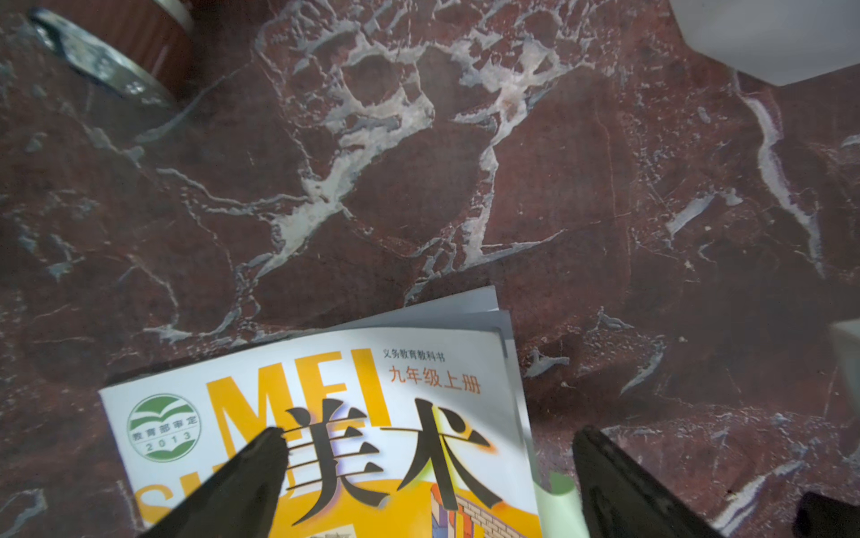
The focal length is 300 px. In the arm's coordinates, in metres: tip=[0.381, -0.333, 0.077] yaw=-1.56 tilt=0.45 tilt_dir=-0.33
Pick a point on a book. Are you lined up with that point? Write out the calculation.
Book: pixel (392, 395)
Spot straight below the gripper: (416, 388)
Offset right in the image ≈ -0.010 m
Offset up in the image ≈ -0.005 m
Image right, in the arm's axes = (cos(yaw), sin(yaw)) = (cos(-1.56), sin(-1.56)) = (0.011, -1.000)
Image up, in the arm's axes = (-sin(yaw), cos(yaw)) = (1.000, 0.011)
Move = offset right × image right + offset up × image up = -0.010 × (0.011, -1.000) + (-0.005) × (1.000, 0.011) = (-0.005, 0.010) m
Target = tip + move = (0.381, -0.333) + (-0.005, 0.010) = (0.376, -0.323) m
Distance to move = √((-0.005)² + 0.010²) = 0.011 m
Lined up (within 0.02 m)? 0.011 < 0.02, so yes
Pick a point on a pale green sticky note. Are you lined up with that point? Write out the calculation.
Pale green sticky note: pixel (560, 505)
Spot straight below the gripper: (416, 388)
Offset right in the image ≈ 0.046 m
Offset up in the image ≈ -0.027 m
Image right, in the arm's axes = (cos(yaw), sin(yaw)) = (cos(-1.56), sin(-1.56)) = (0.011, -1.000)
Image up, in the arm's axes = (-sin(yaw), cos(yaw)) = (1.000, 0.011)
Move = offset right × image right + offset up × image up = 0.046 × (0.011, -1.000) + (-0.027) × (1.000, 0.011) = (-0.026, -0.046) m
Target = tip + move = (0.381, -0.333) + (-0.026, -0.046) = (0.355, -0.379) m
Distance to move = √((-0.026)² + (-0.046)²) = 0.053 m
Lined up (within 0.02 m)? 0.053 ≥ 0.02, so no
